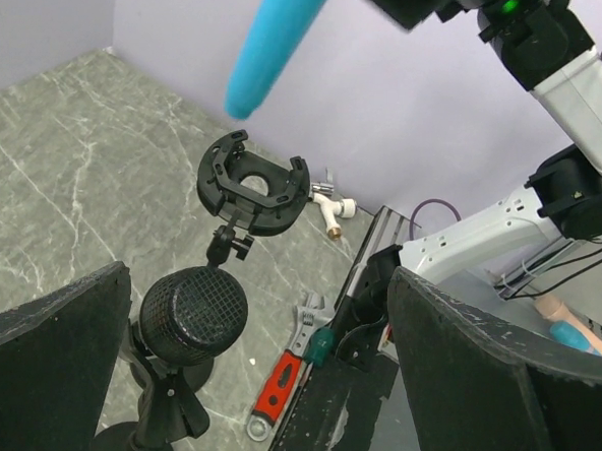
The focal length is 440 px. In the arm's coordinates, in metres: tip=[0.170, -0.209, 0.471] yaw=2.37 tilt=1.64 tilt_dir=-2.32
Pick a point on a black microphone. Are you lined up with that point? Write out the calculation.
Black microphone: pixel (192, 315)
Where the gripper would land if lowered straight down: (224, 339)
Error right in the image ≈ -0.015 m
Error up in the image ≈ 0.007 m
Image right, in the arm's axes = (cos(yaw), sin(yaw)) = (cos(2.37), sin(2.37)) = (-0.717, 0.697)
Image up, in the arm's axes = (-sin(yaw), cos(yaw)) = (-0.697, -0.717)
Move = error right × image right + error up × image up = -0.015 × (-0.717, 0.697) + 0.007 × (-0.697, -0.717) = (0.006, -0.015) m
Target = tip + move = (0.170, -0.209) + (0.006, -0.015) = (0.176, -0.224) m
Length of the move = √(0.006² + (-0.015)²) = 0.016 m
Lined up (within 0.02 m)? 0.016 < 0.02, so yes
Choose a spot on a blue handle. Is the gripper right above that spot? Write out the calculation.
Blue handle: pixel (274, 36)
Where the gripper would land if lowered straight down: (224, 339)
Error right in the image ≈ 0.001 m
Error up in the image ≈ 0.177 m
Image right, in the arm's axes = (cos(yaw), sin(yaw)) = (cos(2.37), sin(2.37)) = (-0.717, 0.697)
Image up, in the arm's axes = (-sin(yaw), cos(yaw)) = (-0.697, -0.717)
Move = error right × image right + error up × image up = 0.001 × (-0.717, 0.697) + 0.177 × (-0.697, -0.717) = (-0.124, -0.126) m
Target = tip + move = (0.170, -0.209) + (-0.124, -0.126) = (0.046, -0.335) m
Length of the move = √((-0.124)² + (-0.126)²) = 0.177 m
Lined up (within 0.02 m)? 0.177 ≥ 0.02, so no
